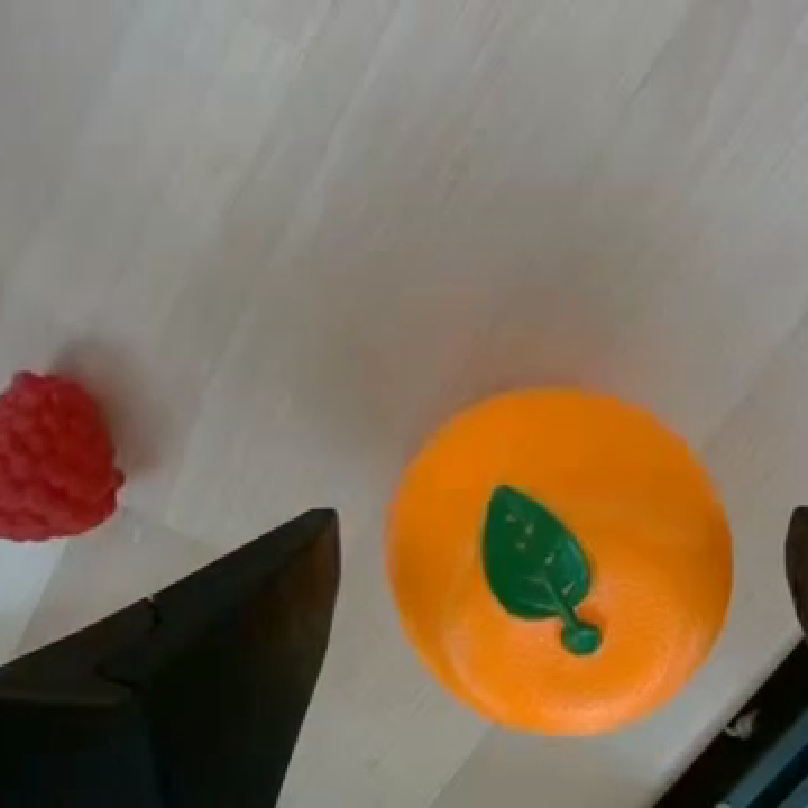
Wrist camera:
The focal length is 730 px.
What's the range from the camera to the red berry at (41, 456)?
0.112 metres.
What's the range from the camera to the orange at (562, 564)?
0.084 metres.
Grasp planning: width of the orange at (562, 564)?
0.043 metres.
